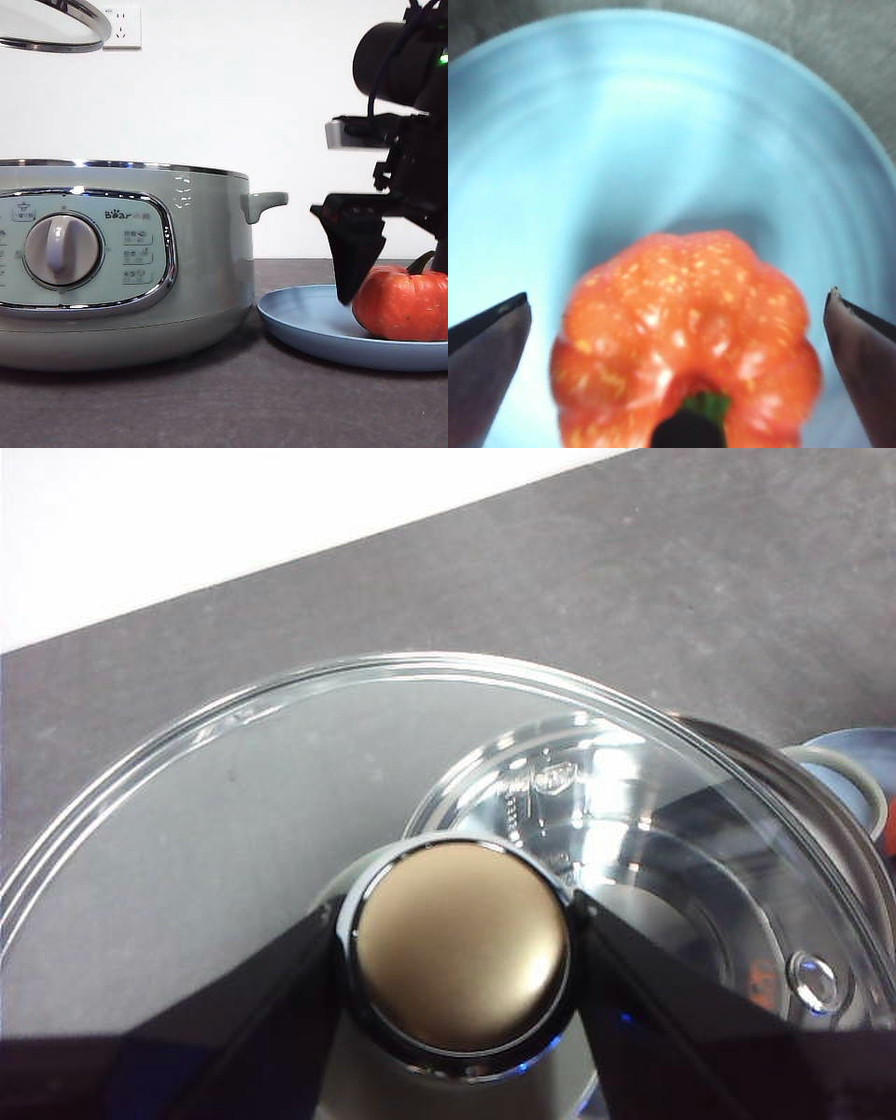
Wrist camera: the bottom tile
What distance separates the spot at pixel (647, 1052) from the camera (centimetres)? Around 8.8 centimetres.
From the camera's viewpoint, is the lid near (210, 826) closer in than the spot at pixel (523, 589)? yes
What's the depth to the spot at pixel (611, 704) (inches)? 7.3 inches.
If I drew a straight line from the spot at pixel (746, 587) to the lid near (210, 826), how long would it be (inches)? Around 21.5 inches.
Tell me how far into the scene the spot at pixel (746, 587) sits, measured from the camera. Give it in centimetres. The spot at pixel (746, 587) sits about 63.4 centimetres away.
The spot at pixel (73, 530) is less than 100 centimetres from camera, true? yes
